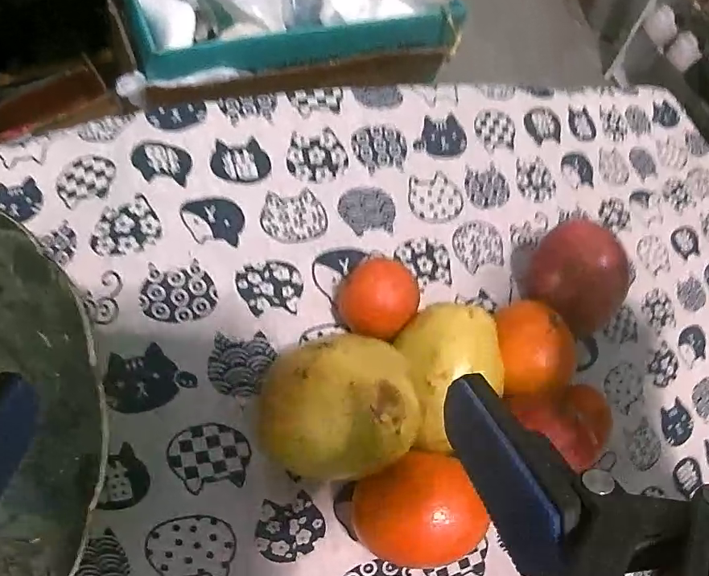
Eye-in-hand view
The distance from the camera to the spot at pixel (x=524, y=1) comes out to 49 in.
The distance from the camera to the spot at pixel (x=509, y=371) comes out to 10 in.
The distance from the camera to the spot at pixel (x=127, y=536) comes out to 8 in.
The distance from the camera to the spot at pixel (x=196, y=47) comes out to 14 in.
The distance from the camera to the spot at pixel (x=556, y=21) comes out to 49 in.
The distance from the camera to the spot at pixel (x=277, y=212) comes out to 12 in.
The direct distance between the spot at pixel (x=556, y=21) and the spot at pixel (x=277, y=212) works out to 54 in.
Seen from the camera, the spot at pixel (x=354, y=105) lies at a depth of 13 in.
